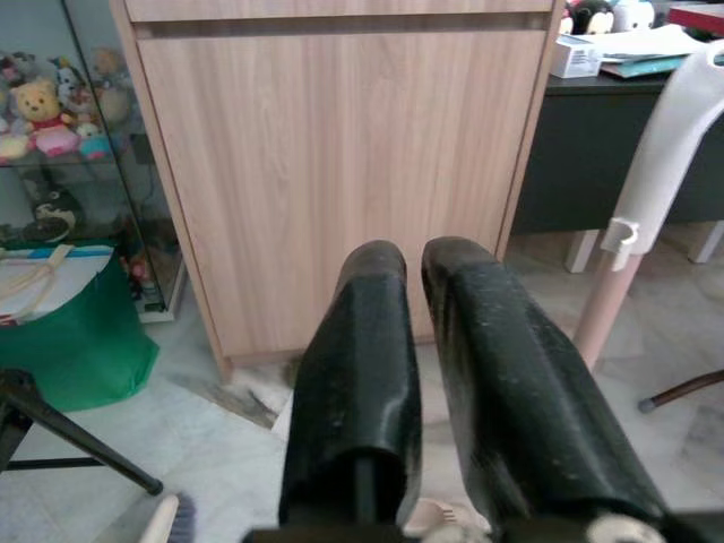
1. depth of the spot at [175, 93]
0.62 m
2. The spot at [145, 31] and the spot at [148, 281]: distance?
0.64 m
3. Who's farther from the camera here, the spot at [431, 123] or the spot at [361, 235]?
the spot at [361, 235]
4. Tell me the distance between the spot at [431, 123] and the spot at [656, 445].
0.76 m
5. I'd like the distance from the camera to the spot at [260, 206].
0.75 m
